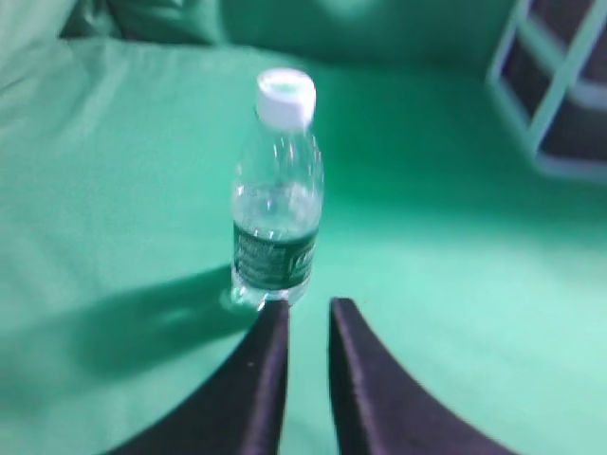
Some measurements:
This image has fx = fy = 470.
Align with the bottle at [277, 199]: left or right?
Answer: left
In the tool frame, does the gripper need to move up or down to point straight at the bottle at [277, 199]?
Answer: down
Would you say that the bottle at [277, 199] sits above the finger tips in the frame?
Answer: yep
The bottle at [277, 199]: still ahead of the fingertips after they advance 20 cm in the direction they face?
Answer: nope
